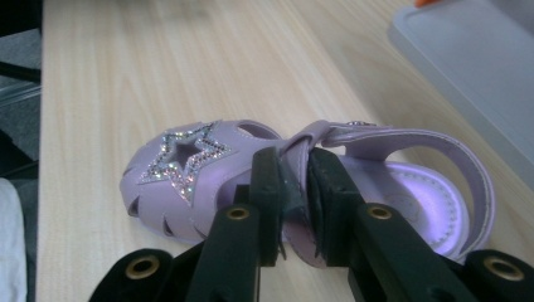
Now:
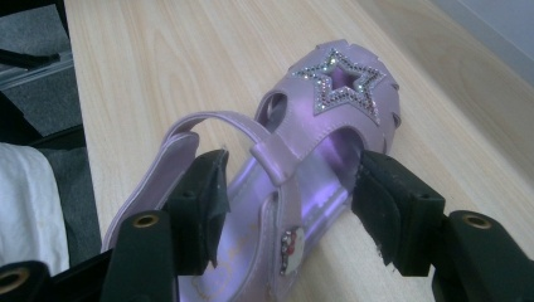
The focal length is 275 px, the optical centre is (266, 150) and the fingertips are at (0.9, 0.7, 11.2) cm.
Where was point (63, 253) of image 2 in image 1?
[21, 288]
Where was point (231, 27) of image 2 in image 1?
[197, 75]
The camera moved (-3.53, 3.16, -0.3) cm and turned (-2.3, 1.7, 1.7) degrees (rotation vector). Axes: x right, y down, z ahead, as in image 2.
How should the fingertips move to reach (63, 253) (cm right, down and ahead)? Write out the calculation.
In image 1: (21, 288)
Lens distortion: small
Corrected for the turn = (21, 288) rotated by (2.3, -1.7, -1.7) degrees = (15, 285)
Disparity in x = 15 - 63 = -48 px
Pixels from centre = 15 - 266 = -251 px
Depth = (focal length · move right - pixels from centre · move ahead) / disparity = (275 · (-3.53) - (-251) · (-0.3)) / (-48) = (-970.75 - 75.3) / (-48) = -1046.05 / (-48) = 21.8 cm
Right of the camera ≈ -16.3 cm
Down from the camera ≈ 8.3 cm
Offset = (right, down, depth) - fingertips = (-16.3, 8.3, 21.8) - (0.9, 0.7, 11.2) = (-17.2, 7.6, 10.6) cm
Would closing now pinch that exact spot? no
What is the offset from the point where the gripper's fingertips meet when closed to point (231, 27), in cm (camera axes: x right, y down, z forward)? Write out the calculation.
In image 1: (197, 75)
Lens distortion: small
Corrected for the turn = (197, 75) rotated by (2.3, -1.7, -1.7) degrees = (185, 65)
Disparity in x = 185 - 231 = -46 px
Pixels from centre = 185 - 266 = -81 px
Depth = (focal length · move right - pixels from centre · move ahead) / disparity = (275 · (-3.53) - (-81) · (-0.3)) / (-46) = (-970.75 - 24.3) / (-46) = -995.05 / (-46) = 21.6 cm
Right of the camera = (x - centre x) · depth / focal length = (231 - 266) · 21.6 / 275 = -2.7 cm
Down from the camera = (y - centre y) · depth / focal length = (27 - 150) · 21.6 / 275 = -9.7 cm
Offset = (right, down, depth) - fingertips = (-2.7, -9.7, 21.6) - (0.9, 0.7, 11.2) = (-3.6, -10.4, 10.4) cm
Would closing now pinch that exact spot? no
